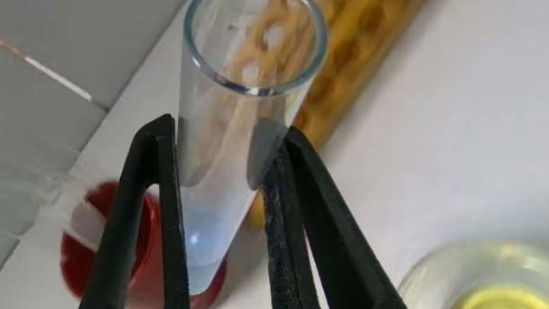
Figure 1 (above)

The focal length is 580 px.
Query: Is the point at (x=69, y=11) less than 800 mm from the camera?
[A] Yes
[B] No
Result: [A] Yes
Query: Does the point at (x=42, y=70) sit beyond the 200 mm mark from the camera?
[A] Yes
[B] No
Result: [A] Yes
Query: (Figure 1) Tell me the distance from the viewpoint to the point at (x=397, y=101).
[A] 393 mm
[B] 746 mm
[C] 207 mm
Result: [A] 393 mm
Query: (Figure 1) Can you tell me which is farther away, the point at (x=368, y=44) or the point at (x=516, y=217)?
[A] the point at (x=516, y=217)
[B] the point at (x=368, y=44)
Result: [B] the point at (x=368, y=44)
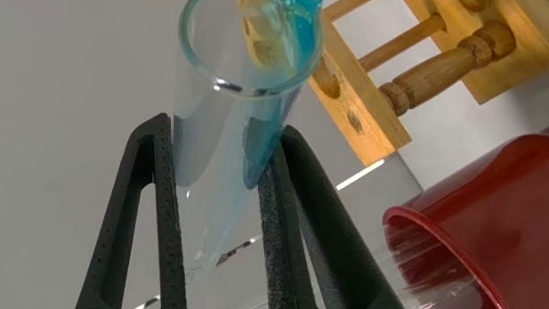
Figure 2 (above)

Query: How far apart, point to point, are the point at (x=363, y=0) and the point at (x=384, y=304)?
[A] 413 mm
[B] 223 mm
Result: [B] 223 mm
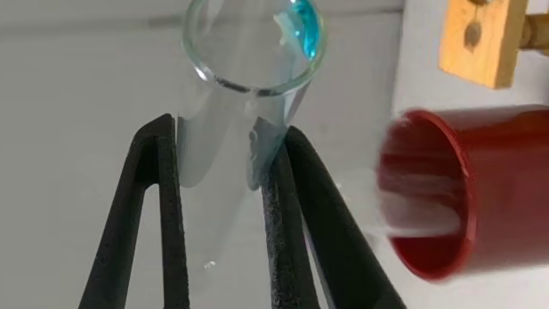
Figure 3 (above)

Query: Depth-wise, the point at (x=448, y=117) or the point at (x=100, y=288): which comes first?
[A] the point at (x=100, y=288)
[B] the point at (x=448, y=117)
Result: [A] the point at (x=100, y=288)
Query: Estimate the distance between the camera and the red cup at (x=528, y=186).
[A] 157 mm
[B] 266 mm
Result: [B] 266 mm
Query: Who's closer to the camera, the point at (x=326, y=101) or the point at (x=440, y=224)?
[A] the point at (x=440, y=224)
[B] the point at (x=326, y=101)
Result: [A] the point at (x=440, y=224)
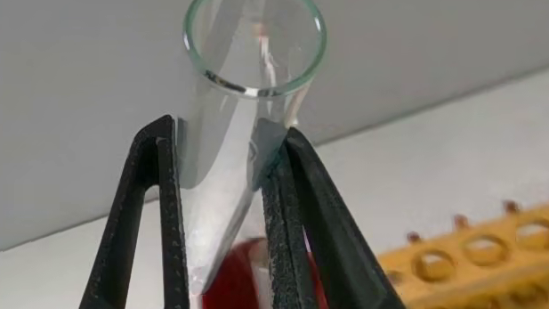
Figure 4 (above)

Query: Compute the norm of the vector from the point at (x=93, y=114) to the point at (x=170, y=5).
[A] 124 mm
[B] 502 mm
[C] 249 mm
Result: [A] 124 mm
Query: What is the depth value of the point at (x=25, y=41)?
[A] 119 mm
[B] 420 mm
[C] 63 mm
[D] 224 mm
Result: [B] 420 mm
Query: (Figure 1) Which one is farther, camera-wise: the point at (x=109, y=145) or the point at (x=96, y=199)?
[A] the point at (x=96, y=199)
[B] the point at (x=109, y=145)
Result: [B] the point at (x=109, y=145)
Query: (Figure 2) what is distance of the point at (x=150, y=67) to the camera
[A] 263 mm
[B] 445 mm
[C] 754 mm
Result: [B] 445 mm
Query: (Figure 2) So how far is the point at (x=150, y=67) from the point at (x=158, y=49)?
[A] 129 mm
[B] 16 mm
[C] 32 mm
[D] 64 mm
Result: [B] 16 mm
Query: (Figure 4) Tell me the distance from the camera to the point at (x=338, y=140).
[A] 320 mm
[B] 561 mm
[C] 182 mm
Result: [B] 561 mm
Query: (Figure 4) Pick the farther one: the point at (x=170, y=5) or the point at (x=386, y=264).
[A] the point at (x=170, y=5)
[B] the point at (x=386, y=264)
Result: [A] the point at (x=170, y=5)
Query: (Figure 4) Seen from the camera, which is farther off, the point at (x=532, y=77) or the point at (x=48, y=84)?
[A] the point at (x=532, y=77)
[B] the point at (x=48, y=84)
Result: [A] the point at (x=532, y=77)
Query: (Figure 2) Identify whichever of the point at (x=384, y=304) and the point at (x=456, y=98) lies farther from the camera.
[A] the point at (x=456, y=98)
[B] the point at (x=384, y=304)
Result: [A] the point at (x=456, y=98)
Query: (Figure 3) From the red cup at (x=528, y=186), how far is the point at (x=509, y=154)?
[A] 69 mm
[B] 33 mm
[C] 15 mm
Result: [C] 15 mm
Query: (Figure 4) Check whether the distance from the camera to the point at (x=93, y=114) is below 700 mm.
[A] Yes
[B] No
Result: [A] Yes
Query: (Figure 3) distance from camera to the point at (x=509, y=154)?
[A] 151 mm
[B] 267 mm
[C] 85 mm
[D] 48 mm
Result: [B] 267 mm
